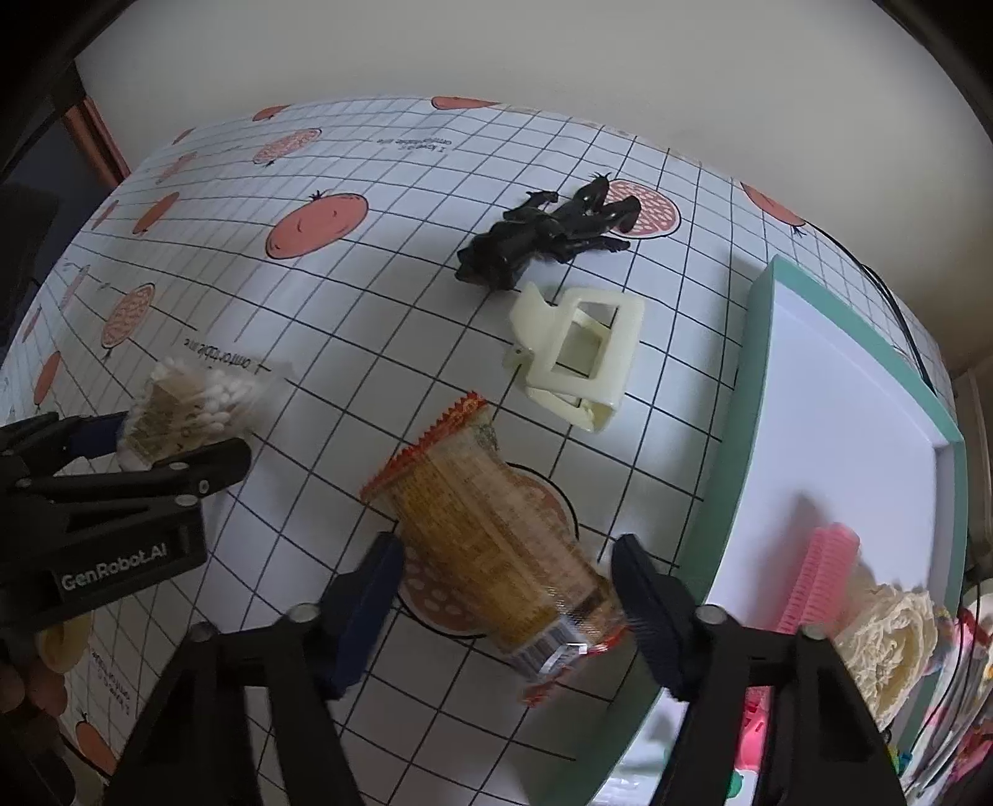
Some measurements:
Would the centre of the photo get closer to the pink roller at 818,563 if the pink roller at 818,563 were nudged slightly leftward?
yes
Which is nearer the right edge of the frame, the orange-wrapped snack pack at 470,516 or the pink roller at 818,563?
the pink roller
